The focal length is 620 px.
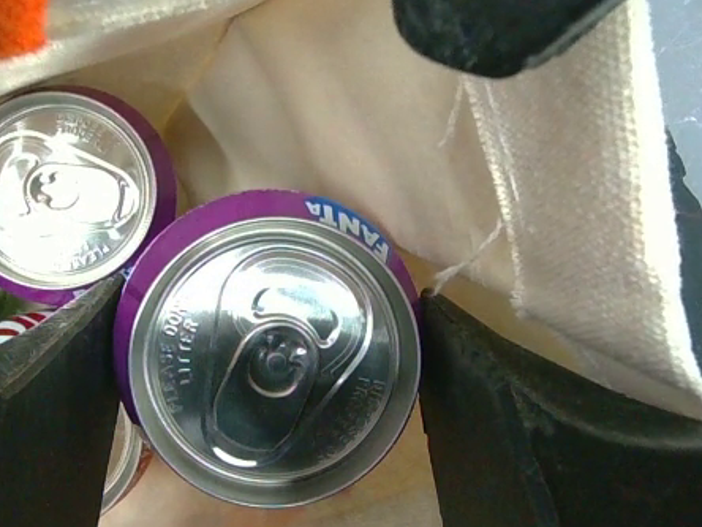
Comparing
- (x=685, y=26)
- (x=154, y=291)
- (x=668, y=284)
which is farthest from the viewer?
(x=685, y=26)

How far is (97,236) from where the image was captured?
0.17m

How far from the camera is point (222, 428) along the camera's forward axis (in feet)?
0.37

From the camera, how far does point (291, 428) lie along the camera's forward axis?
0.373 feet

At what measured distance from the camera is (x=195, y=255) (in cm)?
10.9

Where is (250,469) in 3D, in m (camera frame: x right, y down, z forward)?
(-0.018, 0.037, 0.113)

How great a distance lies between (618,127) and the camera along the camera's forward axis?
73mm

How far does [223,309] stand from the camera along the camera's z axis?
10.9 centimetres

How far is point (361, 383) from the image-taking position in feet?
0.29

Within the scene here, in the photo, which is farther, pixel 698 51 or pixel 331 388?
pixel 698 51

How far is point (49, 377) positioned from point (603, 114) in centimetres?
8.0

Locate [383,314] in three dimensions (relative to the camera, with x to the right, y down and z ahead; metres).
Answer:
(0.006, 0.009, 0.114)

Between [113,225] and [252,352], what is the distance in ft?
0.26

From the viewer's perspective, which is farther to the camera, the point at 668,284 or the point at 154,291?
the point at 154,291

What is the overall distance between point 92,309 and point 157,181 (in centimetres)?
6.6

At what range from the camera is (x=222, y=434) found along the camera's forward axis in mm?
112

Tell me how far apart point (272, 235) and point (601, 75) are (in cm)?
6.0

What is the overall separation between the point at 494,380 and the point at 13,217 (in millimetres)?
133

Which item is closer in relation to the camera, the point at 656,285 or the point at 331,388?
the point at 656,285

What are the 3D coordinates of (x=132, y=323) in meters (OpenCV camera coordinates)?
(-0.039, 0.011, 0.107)

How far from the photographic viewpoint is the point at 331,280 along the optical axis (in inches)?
4.42

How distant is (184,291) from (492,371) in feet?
0.17

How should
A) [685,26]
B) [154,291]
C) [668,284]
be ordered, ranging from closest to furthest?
[668,284], [154,291], [685,26]
